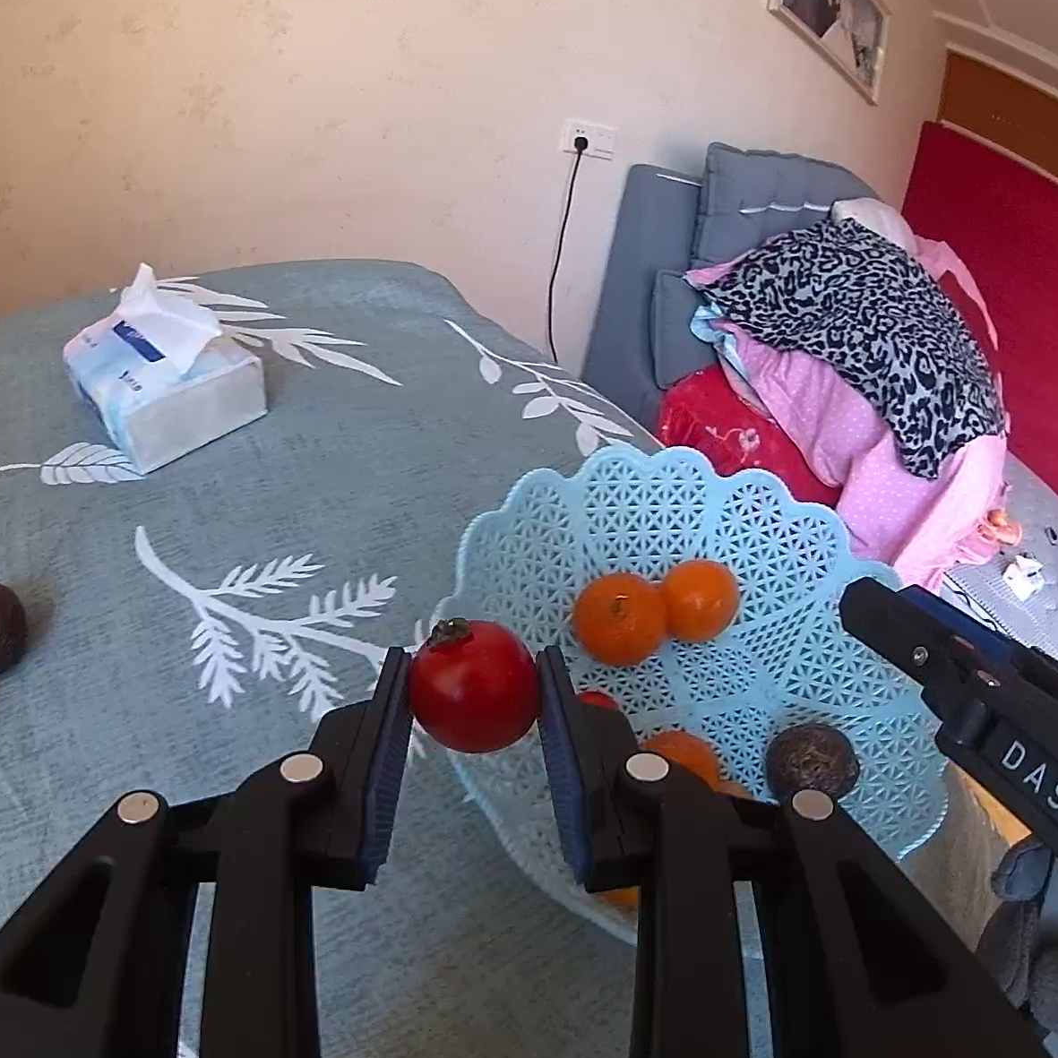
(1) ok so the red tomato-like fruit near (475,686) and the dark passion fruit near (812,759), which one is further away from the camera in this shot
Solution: The dark passion fruit.
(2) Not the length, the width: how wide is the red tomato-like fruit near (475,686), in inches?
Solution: 1.1 in.
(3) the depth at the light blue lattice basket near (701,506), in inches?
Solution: 9.9 in.
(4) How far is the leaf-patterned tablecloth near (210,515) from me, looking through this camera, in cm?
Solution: 25.3 cm.
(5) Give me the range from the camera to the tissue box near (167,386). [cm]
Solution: 25.3 cm.
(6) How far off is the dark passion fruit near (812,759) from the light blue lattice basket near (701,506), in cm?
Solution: 13.1 cm.
